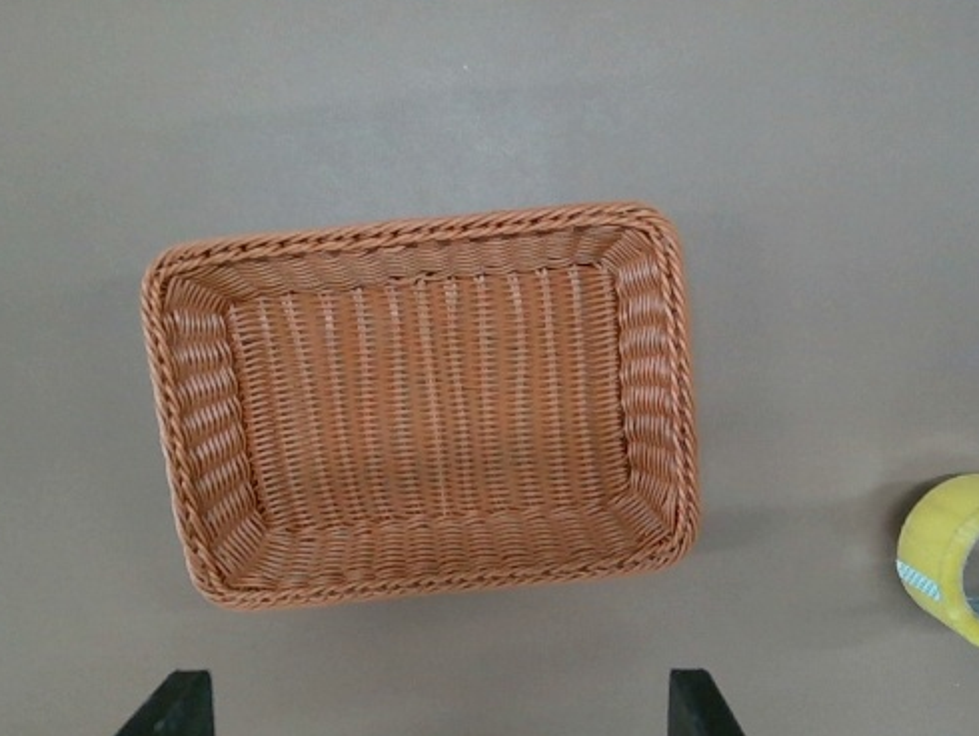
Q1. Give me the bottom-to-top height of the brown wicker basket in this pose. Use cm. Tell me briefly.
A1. It's 6.5 centimetres tall.

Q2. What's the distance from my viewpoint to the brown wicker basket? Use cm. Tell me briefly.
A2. Estimated at 55.5 centimetres.

